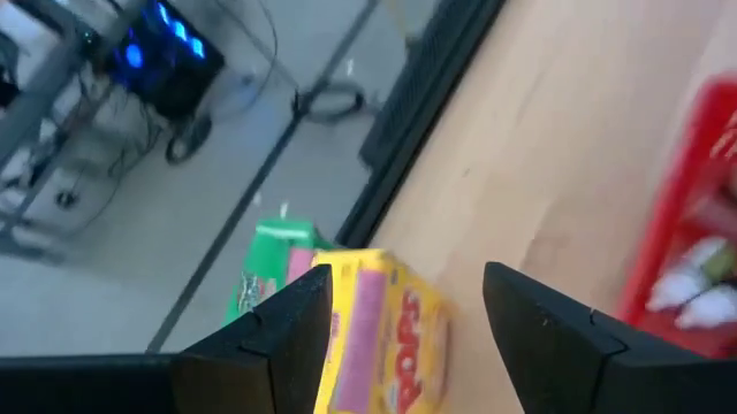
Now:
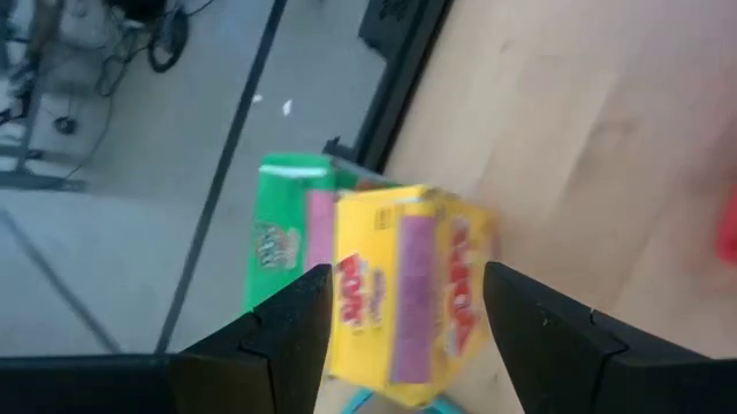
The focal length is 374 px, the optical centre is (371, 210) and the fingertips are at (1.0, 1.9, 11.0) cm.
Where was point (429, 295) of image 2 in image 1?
[377, 341]
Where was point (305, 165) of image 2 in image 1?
[293, 228]
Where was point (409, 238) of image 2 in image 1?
[365, 287]
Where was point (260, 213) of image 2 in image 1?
[248, 265]
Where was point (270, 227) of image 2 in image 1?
[253, 276]
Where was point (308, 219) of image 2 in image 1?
[286, 271]
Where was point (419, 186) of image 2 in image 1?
[379, 249]
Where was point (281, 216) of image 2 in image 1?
[265, 268]
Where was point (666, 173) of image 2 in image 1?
[590, 281]
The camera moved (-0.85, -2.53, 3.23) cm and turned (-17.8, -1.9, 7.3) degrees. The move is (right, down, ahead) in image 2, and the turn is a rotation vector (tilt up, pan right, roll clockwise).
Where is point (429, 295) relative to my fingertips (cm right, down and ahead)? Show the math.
In image 1: (377, 341)
Lens distortion: small
Without the rotation = (377, 341) rotated by (17.8, 1.9, -7.3) degrees = (397, 218)
Shift in y = 218 − 295 = -77 px
Pixels from centre = 218 − 210 = 8 px
Depth = (focal length × move down − pixels from centre × move ahead) ÷ shift = (374 × (-2.53) − 8 × 3.23) ÷ (-77) = (-946.22 − 25.84) ÷ (-77) = -972.06 ÷ (-77) = 12.6 cm
Right of the camera = (x − centre x) × depth ÷ focal length = (429 − 371) × 12.6 ÷ 374 = 2.0 cm
Down from the camera = (y − centre y) × depth ÷ focal length = (295 − 210) × 12.6 ÷ 374 = 2.9 cm
From the fingertips = (right, down, depth) − fingertips = (2.0, 2.9, 12.6) − (1.0, 1.9, 11.0) = (1.0, 1.0, 1.6) cm
Between the fingers? maybe
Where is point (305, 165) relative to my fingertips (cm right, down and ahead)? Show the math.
In image 1: (293, 228)
Lens distortion: small
Without the rotation = (293, 228) rotated by (17.8, 1.9, -7.3) degrees = (299, 119)
Shift in y = 119 − 165 = -46 px
Pixels from centre = 119 − 210 = -91 px
Depth = (focal length × move down − pixels from centre × move ahead) ÷ shift = (374 × (-2.53) − (-91) × 3.23) ÷ (-46) = (-946.22 − (-293.93)) ÷ (-46) = -652.29 ÷ (-46) = 14.2 cm
Right of the camera = (x − centre x) × depth ÷ focal length = (305 − 371) × 14.2 ÷ 374 = -2.5 cm
Down from the camera = (y − centre y) × depth ÷ focal length = (165 − 210) × 14.2 ÷ 374 = -1.7 cm
From the fingertips = (right, down, depth) − fingertips = (-2.5, -1.7, 14.2) − (1.0, 1.9, 11.0) = (-3.5, -3.6, 3.2) cm
Between the fingers? no
